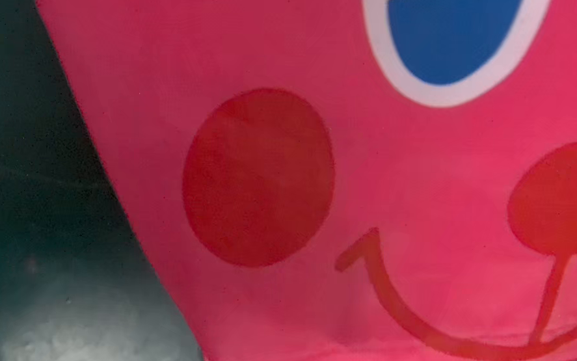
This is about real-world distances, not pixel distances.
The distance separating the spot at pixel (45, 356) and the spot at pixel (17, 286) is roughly 2 cm.
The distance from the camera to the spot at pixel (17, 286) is 9 cm.
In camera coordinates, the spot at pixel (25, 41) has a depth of 8 cm.
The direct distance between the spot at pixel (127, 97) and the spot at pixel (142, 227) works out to 3 cm.
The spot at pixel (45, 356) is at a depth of 10 cm.
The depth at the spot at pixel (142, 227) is 10 cm.
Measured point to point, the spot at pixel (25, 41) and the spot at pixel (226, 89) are 4 cm apart.
